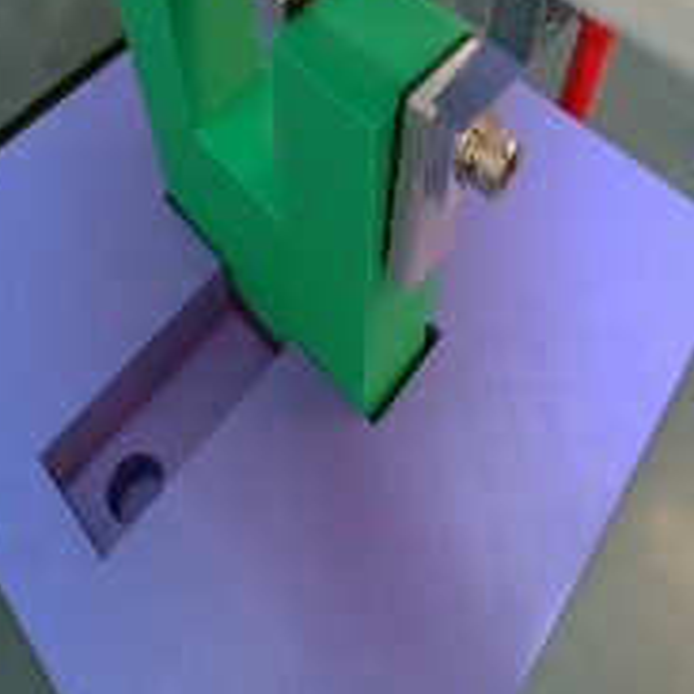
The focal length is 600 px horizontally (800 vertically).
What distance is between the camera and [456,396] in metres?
0.19

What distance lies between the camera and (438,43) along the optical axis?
117mm

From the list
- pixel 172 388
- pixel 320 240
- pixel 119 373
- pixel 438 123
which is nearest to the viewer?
pixel 438 123

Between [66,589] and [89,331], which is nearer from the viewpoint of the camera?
[66,589]

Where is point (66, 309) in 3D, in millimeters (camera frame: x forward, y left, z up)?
(196, 95, 10)

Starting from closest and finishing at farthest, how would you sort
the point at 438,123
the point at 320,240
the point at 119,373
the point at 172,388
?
the point at 438,123
the point at 320,240
the point at 119,373
the point at 172,388

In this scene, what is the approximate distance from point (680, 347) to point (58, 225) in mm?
216

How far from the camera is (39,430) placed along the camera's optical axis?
179 mm

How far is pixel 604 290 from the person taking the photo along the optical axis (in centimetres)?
20.4

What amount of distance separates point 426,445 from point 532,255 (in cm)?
6.8

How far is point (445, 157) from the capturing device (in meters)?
0.11

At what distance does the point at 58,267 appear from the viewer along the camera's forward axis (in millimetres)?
204

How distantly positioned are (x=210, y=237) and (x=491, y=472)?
0.358 ft

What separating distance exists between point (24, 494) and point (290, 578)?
0.08 meters

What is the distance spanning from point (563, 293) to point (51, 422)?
169 millimetres

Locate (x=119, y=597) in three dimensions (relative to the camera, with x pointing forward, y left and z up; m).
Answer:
(0.160, 0.062, -0.051)

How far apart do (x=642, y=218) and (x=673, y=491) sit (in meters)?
0.08

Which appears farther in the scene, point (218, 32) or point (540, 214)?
point (540, 214)

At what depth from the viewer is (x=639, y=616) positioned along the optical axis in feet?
0.70

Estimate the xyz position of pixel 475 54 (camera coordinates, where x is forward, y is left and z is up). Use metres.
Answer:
(0.109, -0.024, 0.041)

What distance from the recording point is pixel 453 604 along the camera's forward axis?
0.16 meters

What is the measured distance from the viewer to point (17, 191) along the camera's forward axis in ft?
0.71
